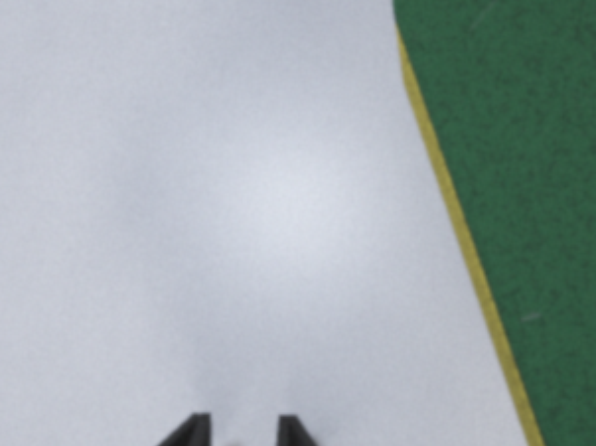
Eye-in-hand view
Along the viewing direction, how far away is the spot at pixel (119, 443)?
Roughly 129 millimetres.

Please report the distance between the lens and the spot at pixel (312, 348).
It's about 127 millimetres away.

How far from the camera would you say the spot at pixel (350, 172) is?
That's 137 millimetres.

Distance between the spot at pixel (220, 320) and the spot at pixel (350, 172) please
I'd say 39 millimetres.

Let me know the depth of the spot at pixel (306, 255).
Its depth is about 134 millimetres.

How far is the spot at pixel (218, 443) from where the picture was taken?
About 125 millimetres from the camera.

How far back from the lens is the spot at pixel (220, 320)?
Approximately 133 millimetres.

